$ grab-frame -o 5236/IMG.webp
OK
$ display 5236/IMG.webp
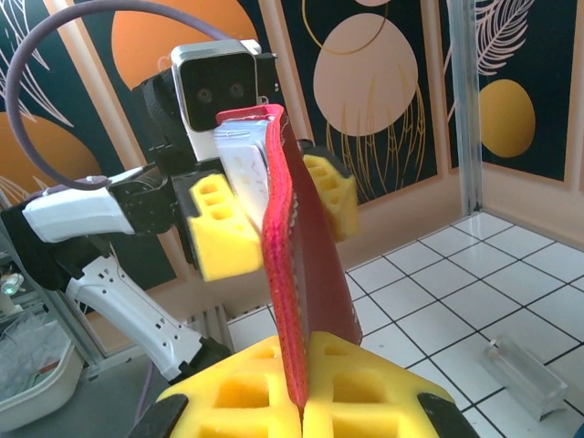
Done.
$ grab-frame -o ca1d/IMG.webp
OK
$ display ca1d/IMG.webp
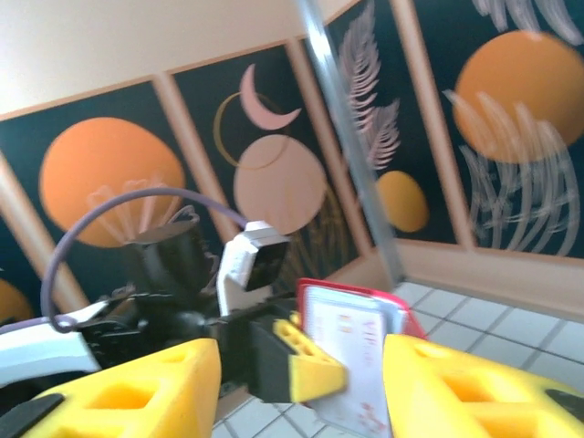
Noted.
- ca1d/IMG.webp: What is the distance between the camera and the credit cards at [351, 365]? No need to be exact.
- About 0.24 m.
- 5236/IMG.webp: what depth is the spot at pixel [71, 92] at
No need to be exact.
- About 0.63 m.
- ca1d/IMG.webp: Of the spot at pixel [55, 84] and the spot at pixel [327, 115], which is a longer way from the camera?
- The spot at pixel [327, 115].
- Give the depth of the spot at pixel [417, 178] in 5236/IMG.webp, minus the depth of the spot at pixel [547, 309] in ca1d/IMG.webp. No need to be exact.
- 0.21 m.
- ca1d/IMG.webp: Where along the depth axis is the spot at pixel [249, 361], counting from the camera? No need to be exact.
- About 0.27 m.
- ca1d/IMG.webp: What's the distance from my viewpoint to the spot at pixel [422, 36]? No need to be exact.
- About 0.72 m.
